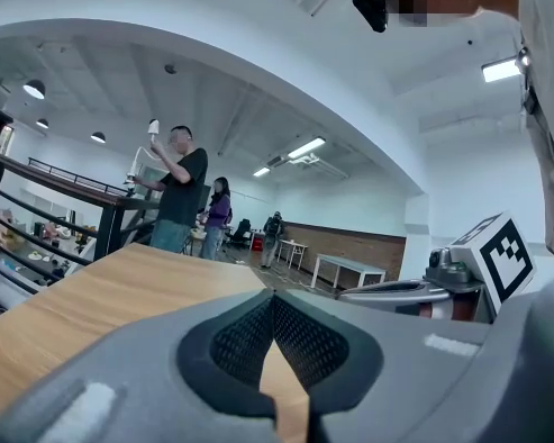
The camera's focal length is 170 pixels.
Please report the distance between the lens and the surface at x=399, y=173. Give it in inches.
76.3 in
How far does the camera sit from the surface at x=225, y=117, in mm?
3913 mm
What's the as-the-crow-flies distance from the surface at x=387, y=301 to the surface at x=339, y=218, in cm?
433.5 cm
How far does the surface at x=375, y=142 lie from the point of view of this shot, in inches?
60.8 in
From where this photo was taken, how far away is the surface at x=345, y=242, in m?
3.939 m
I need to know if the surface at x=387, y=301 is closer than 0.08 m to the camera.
no
